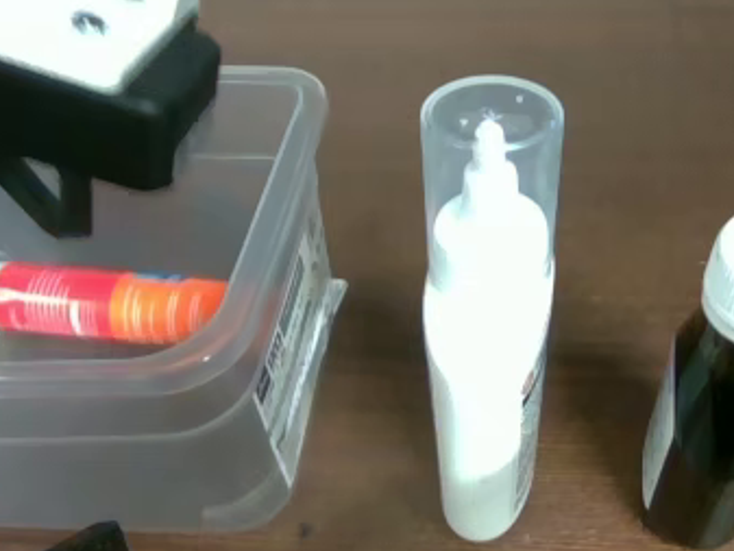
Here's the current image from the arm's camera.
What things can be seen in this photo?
Plastic bin, red and orange tube, white bottle, dark bottle, gripper parts, brown surface
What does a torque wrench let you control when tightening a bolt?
How much torque is applied
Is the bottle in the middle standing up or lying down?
The bottle in the middle is standing up.
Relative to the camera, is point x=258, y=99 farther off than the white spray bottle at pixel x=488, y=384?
Yes.
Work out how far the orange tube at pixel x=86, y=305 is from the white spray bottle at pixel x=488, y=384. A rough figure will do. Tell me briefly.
roughly 18 cm
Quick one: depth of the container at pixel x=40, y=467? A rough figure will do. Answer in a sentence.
I'd estimate 20 cm.
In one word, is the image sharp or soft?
Soft
